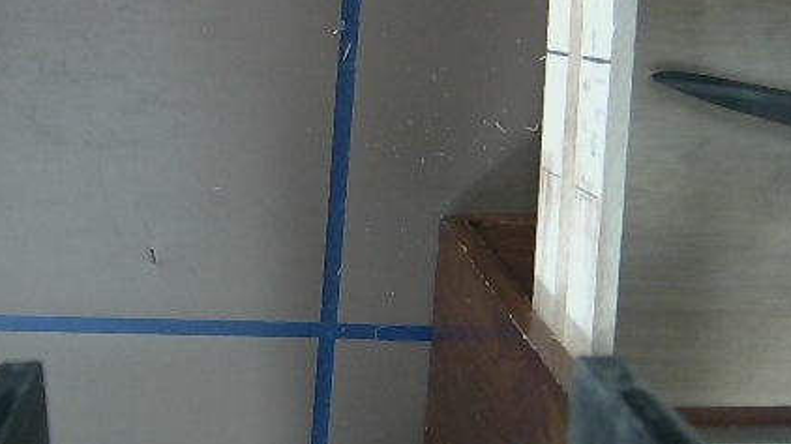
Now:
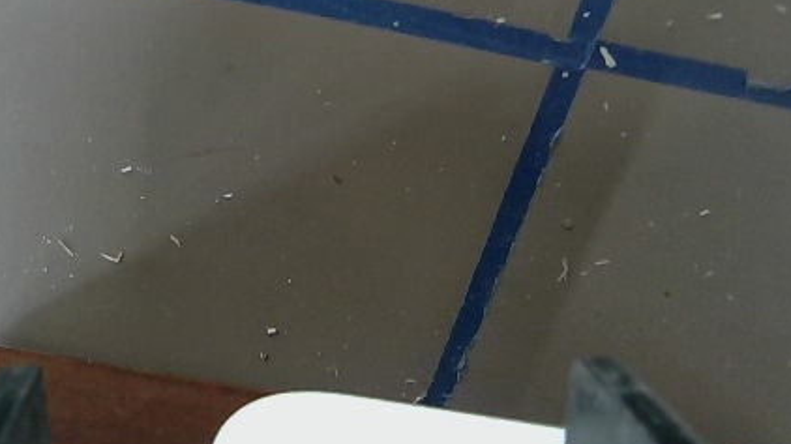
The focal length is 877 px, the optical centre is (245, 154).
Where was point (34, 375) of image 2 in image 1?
on the gripper
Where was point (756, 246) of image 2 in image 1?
out of view
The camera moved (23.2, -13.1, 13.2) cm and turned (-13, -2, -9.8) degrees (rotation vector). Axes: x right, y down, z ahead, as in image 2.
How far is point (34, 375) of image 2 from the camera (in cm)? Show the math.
In image 1: it moves with the camera, so can't triangulate
Depth ≈ 13.7 cm
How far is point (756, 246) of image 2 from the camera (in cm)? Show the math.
In image 1: out of view, so can't triangulate
Depth ≈ 30.4 cm
